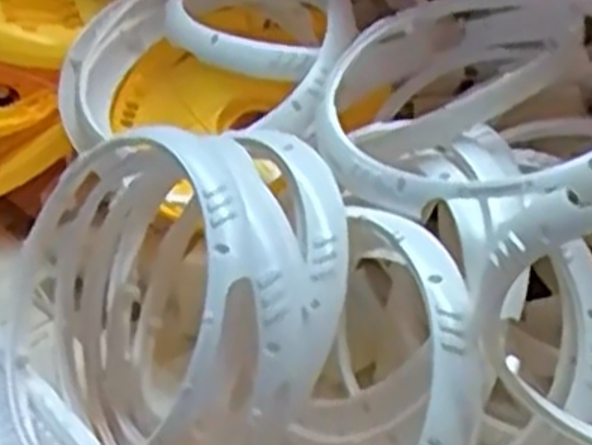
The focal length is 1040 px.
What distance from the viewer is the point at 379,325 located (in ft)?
2.08

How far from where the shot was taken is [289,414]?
1.502 ft

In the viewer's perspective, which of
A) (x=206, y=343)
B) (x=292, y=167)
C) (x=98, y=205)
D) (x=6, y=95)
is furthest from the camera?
(x=6, y=95)

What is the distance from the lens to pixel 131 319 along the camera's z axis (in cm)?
62.1

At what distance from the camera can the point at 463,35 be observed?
0.68m

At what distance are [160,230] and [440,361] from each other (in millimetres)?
255

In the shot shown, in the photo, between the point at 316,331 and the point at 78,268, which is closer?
the point at 316,331

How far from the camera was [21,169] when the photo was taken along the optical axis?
75.5 centimetres

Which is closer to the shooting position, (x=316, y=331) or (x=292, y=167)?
(x=316, y=331)

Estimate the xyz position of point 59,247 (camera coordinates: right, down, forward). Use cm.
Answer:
(-13.1, 1.4, 57.1)

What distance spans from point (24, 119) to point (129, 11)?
0.11 meters

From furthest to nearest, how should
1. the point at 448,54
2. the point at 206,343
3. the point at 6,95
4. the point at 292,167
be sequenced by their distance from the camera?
the point at 6,95 → the point at 448,54 → the point at 292,167 → the point at 206,343

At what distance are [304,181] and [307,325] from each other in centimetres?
7.6

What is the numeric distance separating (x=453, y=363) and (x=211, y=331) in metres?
0.10

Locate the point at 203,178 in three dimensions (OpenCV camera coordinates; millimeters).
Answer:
(-41, -20, 460)

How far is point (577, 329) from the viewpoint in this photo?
0.49 metres

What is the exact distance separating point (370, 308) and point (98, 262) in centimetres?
16.7

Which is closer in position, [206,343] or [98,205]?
[206,343]

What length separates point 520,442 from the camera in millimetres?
501

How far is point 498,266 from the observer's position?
0.40 m

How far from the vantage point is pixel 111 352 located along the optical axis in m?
0.60

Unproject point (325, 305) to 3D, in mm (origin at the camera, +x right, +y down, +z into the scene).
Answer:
(13, 38, 469)

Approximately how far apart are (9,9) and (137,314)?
0.856 ft
